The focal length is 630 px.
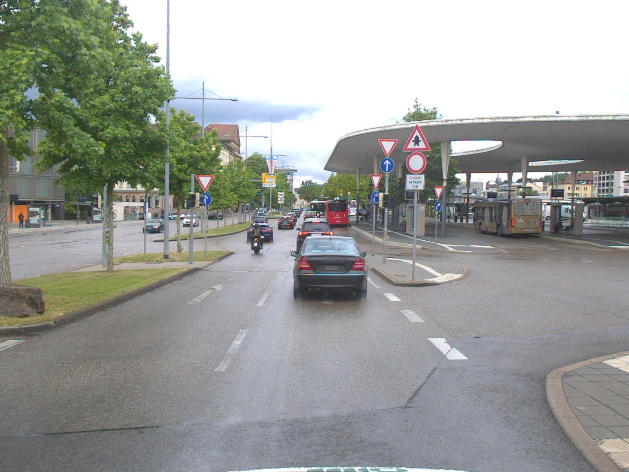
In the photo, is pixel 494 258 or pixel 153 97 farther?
pixel 494 258

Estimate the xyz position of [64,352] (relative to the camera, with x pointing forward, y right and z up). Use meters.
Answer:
(8.16, -3.19, -1.42)

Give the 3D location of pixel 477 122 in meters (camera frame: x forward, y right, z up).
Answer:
(41.99, 10.85, 7.21)

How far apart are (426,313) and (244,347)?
4.44 metres

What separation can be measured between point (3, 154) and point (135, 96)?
6.27m

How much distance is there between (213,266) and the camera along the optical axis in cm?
2529

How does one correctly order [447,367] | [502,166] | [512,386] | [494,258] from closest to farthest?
[512,386], [447,367], [494,258], [502,166]

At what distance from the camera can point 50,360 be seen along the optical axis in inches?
305

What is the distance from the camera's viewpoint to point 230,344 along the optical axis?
8.73 meters

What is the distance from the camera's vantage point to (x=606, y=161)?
219 feet

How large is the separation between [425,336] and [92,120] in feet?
44.5

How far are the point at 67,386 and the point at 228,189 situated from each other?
207 ft

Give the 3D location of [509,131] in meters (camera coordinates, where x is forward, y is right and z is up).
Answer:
(43.08, 13.31, 6.78)

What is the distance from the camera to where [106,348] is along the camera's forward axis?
851 cm

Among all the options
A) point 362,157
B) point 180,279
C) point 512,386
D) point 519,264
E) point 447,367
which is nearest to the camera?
point 512,386

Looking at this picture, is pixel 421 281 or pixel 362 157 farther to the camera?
pixel 362 157

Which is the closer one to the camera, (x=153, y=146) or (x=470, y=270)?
(x=153, y=146)

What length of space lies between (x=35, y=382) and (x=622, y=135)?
144ft

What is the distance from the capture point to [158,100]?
19670mm

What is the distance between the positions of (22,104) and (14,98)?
15cm

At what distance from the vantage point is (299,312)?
1184 centimetres

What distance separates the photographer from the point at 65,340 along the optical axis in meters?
9.22

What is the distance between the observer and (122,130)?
18.5m
